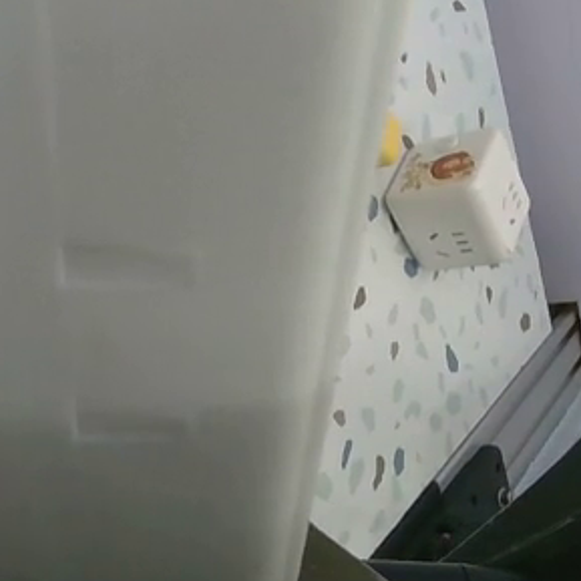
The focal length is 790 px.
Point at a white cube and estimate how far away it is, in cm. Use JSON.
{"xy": [455, 198], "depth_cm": 41.8}
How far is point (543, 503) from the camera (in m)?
0.162
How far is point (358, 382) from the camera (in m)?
0.425
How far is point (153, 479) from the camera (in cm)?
6.5
